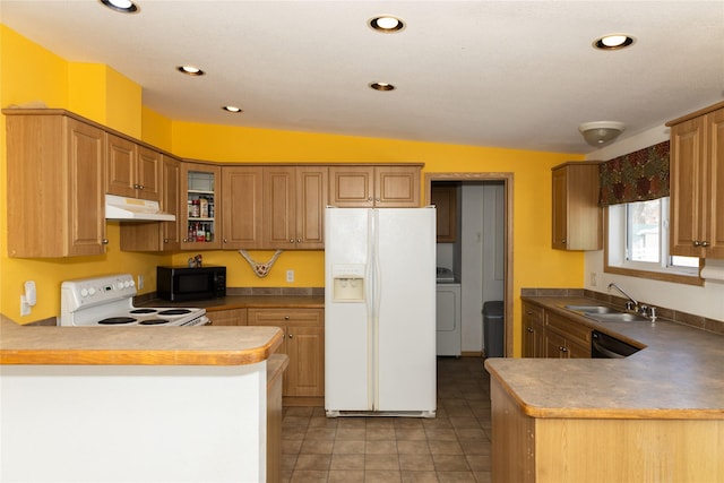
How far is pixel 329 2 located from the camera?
1841mm

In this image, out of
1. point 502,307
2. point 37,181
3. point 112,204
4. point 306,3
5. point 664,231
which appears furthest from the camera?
point 502,307

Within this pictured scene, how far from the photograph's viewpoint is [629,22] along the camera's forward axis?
183cm

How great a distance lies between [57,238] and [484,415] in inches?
128

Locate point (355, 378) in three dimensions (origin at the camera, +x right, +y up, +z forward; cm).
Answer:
(-5, -110, 367)

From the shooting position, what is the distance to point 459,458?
9.93 ft

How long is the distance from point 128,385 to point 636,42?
2.53m

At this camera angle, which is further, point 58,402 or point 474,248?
point 474,248

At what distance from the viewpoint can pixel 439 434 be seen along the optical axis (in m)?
3.39

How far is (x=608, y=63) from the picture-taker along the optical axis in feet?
7.41

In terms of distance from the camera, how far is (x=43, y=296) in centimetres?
257

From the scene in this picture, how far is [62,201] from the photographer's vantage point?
2305mm

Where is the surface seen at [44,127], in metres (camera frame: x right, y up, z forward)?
(-1.59, 0.57, 2.28)

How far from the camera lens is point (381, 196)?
410 cm

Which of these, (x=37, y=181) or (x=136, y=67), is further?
(x=136, y=67)

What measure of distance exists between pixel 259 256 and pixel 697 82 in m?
3.58

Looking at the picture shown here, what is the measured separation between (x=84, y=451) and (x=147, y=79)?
2356mm

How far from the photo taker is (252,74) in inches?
111

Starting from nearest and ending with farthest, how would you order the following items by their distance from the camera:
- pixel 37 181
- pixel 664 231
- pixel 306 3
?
pixel 306 3 → pixel 37 181 → pixel 664 231

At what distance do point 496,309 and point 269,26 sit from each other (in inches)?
166

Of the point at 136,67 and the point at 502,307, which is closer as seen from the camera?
the point at 136,67

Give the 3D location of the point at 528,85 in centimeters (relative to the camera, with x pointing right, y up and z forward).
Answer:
(97, 90, 264)

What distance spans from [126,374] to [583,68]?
99.5 inches
